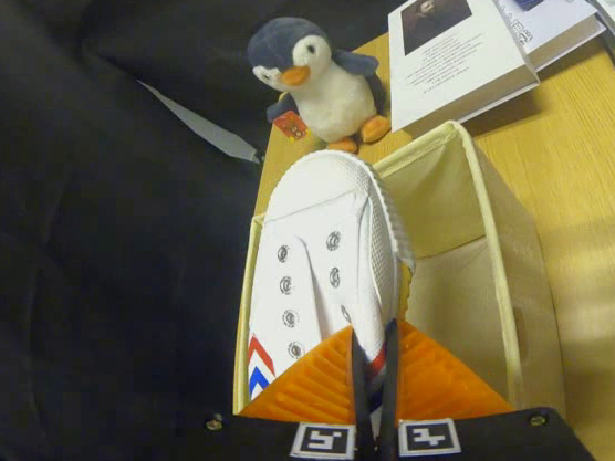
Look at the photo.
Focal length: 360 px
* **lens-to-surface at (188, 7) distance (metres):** 0.625
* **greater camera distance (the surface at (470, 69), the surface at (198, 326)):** surface at (198, 326)
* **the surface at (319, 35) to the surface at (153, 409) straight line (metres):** 0.954
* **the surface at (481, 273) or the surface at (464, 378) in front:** surface at (464, 378)
